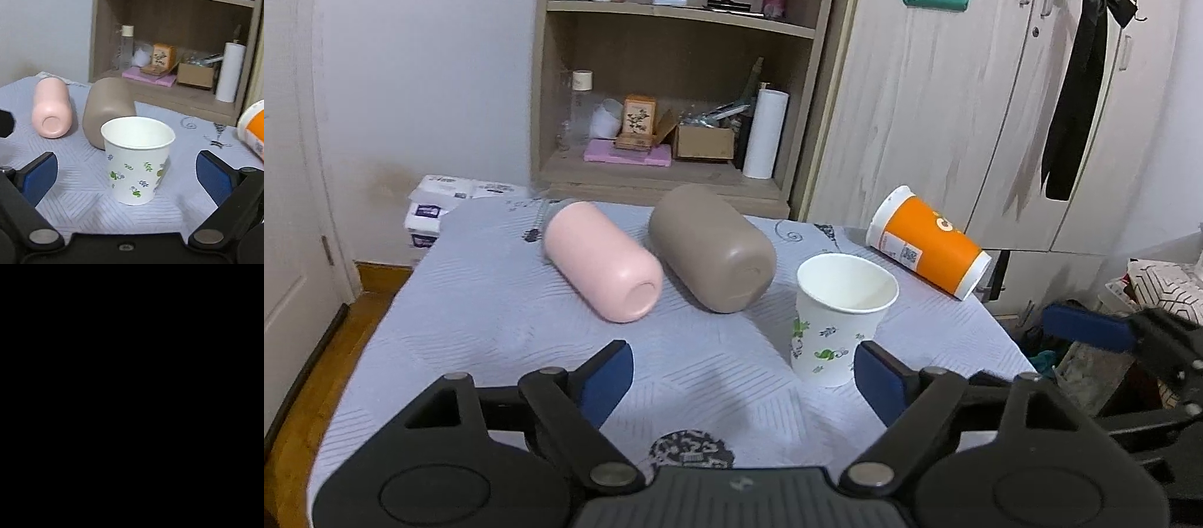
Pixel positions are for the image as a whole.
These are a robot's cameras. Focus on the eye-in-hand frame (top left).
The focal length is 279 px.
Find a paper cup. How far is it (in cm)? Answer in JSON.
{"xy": [136, 163], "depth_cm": 26.3}
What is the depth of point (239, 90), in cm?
74.2
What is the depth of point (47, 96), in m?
0.399
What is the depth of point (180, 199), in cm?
30.5
